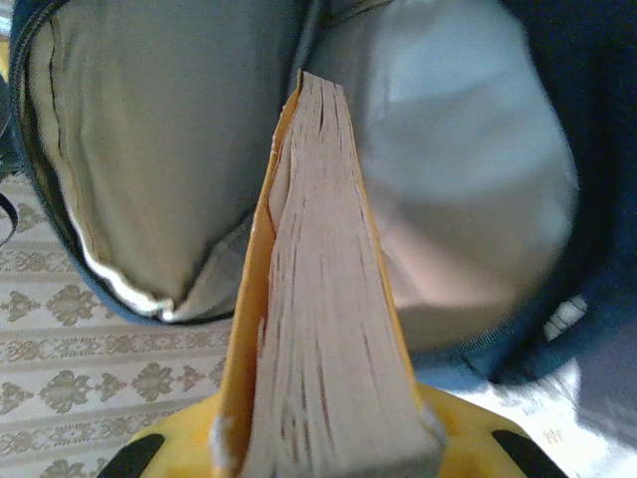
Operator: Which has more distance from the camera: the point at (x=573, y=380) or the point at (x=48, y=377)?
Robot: The point at (x=48, y=377), I'd say.
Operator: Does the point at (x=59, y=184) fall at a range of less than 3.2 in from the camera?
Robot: No
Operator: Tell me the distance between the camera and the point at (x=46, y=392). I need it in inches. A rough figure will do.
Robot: 24 in or so.
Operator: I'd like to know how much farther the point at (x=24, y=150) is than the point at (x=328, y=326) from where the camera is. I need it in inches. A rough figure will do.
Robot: Looks like 5 in.
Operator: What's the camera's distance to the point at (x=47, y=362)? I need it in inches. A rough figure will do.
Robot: 25 in, roughly.
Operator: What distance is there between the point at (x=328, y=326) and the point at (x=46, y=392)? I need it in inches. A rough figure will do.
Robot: Close to 30 in.
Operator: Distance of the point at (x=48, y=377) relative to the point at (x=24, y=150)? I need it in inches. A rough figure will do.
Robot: roughly 23 in
